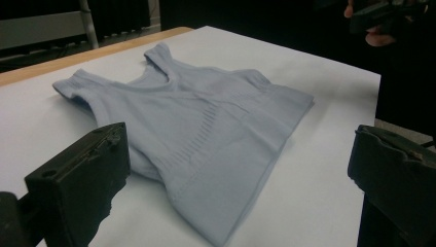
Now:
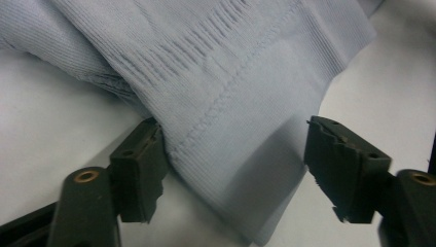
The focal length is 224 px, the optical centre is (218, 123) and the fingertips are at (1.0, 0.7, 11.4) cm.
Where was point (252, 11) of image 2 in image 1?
[214, 134]
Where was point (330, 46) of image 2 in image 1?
[264, 142]
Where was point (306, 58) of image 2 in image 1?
[252, 149]
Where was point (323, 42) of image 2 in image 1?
[259, 140]
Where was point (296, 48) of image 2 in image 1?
[244, 145]
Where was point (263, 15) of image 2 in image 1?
[220, 134]
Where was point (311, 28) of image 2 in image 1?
[251, 134]
